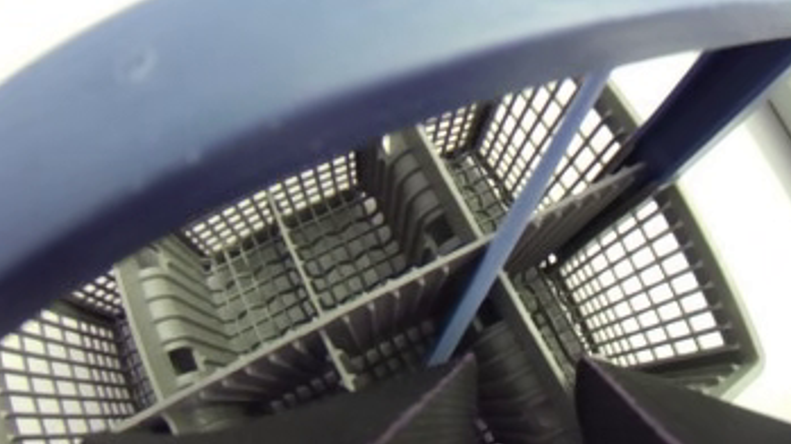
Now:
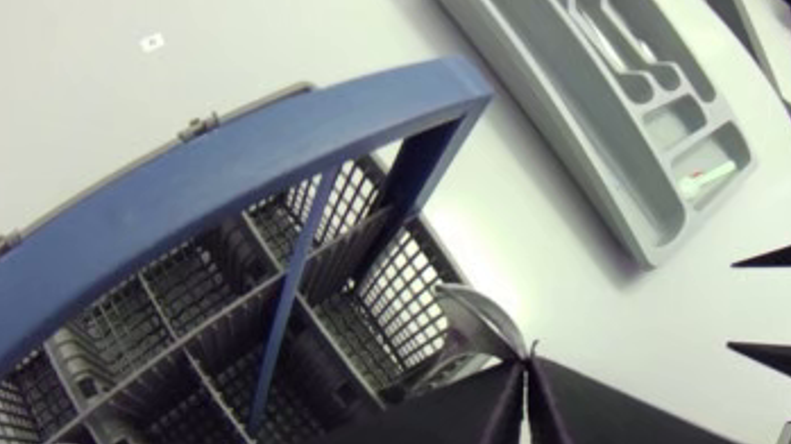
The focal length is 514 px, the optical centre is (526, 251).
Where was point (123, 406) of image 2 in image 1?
[239, 389]
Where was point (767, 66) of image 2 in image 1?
out of view
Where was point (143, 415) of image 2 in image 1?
[259, 400]
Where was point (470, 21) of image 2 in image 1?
out of view
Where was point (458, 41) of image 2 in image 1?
out of view
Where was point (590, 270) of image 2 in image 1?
out of view
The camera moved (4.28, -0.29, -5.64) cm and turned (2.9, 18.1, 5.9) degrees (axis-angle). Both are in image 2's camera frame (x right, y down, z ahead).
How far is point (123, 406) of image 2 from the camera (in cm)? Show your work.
In image 1: (239, 389)
Lens distortion: too large to triangulate
Depth ≈ 15.0 cm
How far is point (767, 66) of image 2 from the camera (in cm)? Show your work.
In image 1: out of view, so can't triangulate
Depth ≈ 85.6 cm
